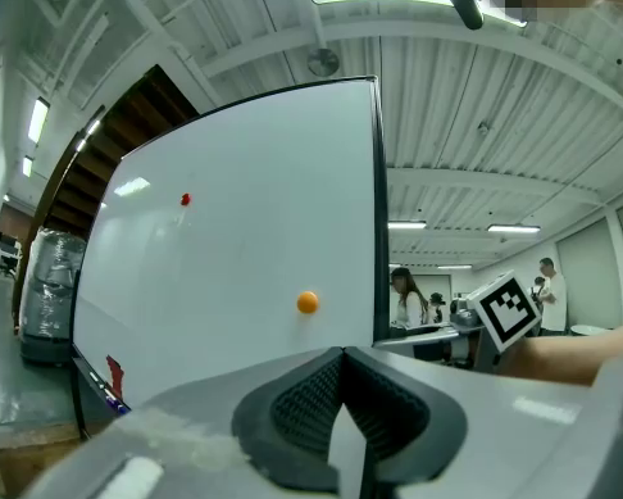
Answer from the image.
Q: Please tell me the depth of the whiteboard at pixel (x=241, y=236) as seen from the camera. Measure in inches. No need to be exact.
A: Around 13 inches.
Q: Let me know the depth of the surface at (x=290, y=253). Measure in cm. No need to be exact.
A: Around 30 centimetres.
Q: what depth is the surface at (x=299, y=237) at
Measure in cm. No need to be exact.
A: Around 30 centimetres.
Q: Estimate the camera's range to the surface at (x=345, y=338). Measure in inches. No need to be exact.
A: Around 10 inches.
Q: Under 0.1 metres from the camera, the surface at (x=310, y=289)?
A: No.
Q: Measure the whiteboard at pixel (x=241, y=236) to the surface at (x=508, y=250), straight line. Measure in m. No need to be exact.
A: Around 4.87 metres.
